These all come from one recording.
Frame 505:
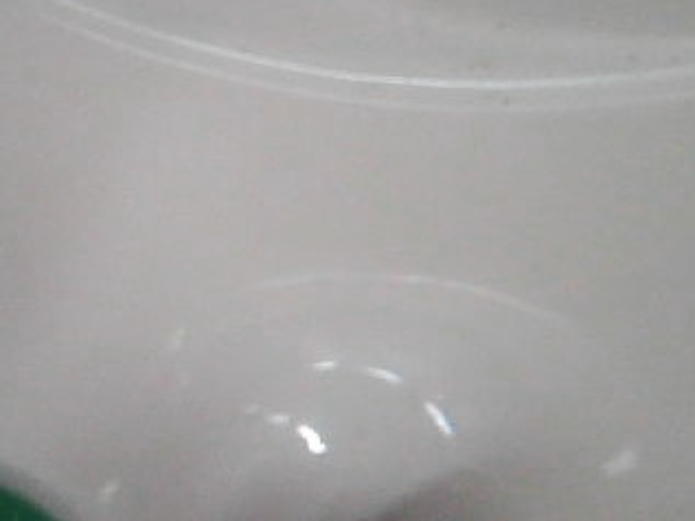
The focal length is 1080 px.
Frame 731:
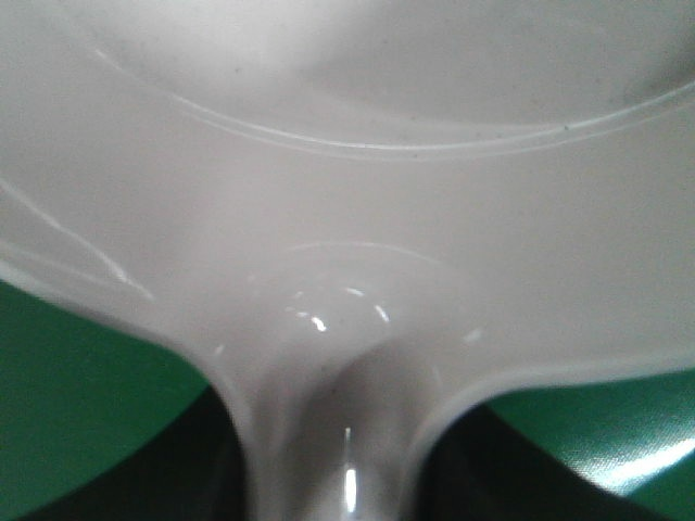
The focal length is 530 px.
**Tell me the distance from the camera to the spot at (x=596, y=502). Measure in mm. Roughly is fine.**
Depth: 59 mm.

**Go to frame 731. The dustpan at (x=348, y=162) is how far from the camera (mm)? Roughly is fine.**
Its depth is about 114 mm.

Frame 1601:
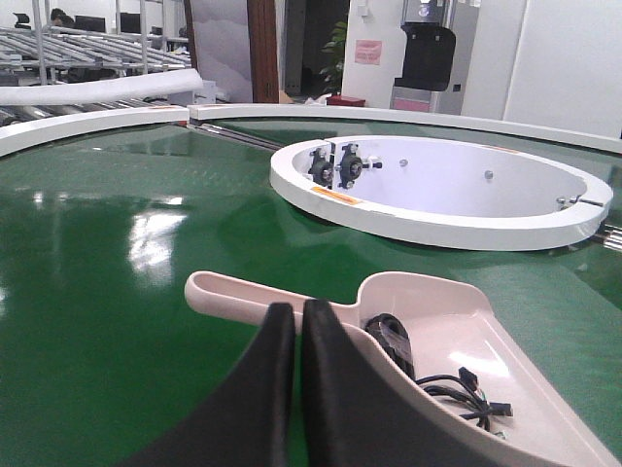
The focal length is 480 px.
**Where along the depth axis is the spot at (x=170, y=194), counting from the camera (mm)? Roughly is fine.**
Maybe 760 mm.

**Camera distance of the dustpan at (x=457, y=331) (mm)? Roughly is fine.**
About 442 mm from the camera.

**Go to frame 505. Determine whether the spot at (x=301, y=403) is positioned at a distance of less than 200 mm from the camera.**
Yes

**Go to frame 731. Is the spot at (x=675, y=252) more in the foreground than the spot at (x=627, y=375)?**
Yes

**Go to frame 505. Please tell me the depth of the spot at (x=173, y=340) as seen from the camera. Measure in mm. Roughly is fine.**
108 mm or so.

